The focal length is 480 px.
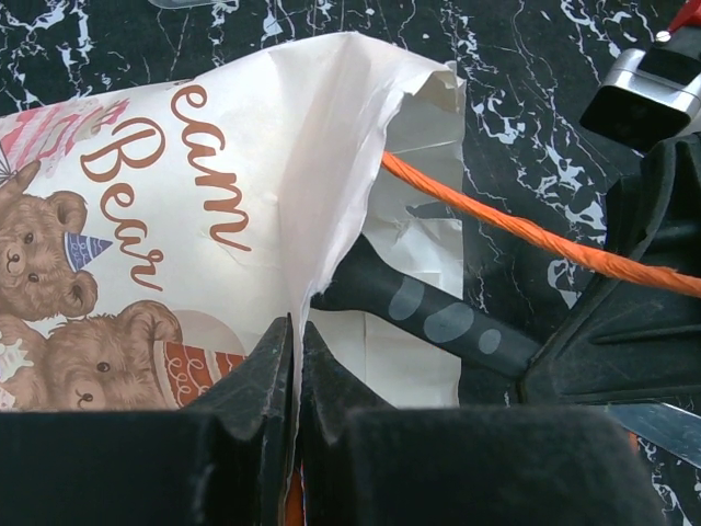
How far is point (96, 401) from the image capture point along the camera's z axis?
0.151 meters

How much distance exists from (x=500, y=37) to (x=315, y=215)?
33.0cm

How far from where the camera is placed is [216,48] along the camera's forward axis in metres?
0.356

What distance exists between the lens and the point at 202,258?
14.6 centimetres

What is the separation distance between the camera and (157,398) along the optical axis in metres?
0.151

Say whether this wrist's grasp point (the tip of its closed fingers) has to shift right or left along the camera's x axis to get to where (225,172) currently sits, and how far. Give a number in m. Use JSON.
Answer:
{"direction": "left", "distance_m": 0.021}

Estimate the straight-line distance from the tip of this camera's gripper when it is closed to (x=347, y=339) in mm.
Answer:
145

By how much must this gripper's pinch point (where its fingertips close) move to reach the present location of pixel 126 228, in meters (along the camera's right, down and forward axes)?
(-0.056, -0.032, 0.001)

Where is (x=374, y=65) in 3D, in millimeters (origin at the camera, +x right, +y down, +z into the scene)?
(6, -55, 134)

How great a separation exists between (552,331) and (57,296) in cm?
29.6

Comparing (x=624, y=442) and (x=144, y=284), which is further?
(x=144, y=284)

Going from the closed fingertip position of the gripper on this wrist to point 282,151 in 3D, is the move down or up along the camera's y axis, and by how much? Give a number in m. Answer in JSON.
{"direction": "up", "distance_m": 0.055}

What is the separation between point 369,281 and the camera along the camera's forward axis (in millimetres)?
209

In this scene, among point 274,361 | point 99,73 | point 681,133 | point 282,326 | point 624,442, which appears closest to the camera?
point 624,442

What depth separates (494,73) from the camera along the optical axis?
1.246 feet

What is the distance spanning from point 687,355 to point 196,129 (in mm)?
197

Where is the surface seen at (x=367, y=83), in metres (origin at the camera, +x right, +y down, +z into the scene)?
(0.004, -0.050, 0.134)

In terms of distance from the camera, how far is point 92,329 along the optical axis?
6.05 inches

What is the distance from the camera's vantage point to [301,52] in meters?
0.144

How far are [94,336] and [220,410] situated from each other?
0.339 feet

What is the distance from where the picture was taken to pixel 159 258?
0.148 meters

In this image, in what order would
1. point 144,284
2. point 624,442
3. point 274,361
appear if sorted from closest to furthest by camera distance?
point 624,442 < point 274,361 < point 144,284

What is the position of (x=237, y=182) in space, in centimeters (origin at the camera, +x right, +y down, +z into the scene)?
(-3.5, -2.5, 14.5)

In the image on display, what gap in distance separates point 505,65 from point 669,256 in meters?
0.238

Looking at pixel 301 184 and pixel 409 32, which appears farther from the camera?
pixel 409 32

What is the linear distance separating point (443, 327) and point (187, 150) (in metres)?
0.130

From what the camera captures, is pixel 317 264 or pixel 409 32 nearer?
pixel 317 264
